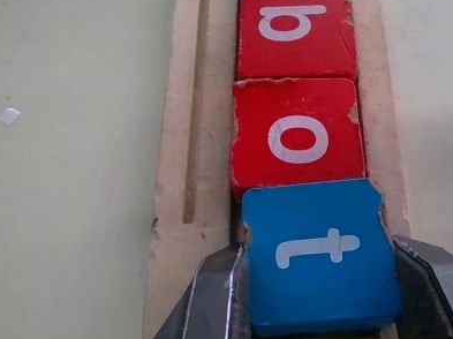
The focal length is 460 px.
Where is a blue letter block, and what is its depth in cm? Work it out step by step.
Location: (321, 251)
Edges: (315, 183), (327, 331)
Size in pixels = sqrt((327 - 315)^2 + (331 - 183)^2) = 148 px
Physical size: about 3.2 cm
Depth = focal length * physical size / size in pixels = 460 * 3.2 / 148 = 9.9 cm
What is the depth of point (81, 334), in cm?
10.5
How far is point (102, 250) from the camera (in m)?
0.11
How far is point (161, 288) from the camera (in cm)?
10.5
